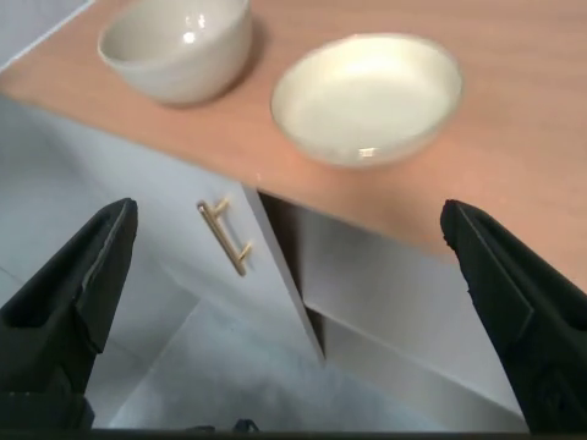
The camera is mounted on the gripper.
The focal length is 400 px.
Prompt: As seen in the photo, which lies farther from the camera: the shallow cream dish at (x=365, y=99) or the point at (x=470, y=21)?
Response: the point at (x=470, y=21)

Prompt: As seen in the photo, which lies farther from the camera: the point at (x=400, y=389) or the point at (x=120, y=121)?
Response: the point at (x=400, y=389)

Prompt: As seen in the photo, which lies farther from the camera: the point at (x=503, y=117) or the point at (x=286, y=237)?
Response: the point at (x=286, y=237)

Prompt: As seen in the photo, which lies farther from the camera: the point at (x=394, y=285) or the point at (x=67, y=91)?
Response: the point at (x=394, y=285)

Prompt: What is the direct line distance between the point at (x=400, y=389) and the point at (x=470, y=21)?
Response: roughly 0.645 m

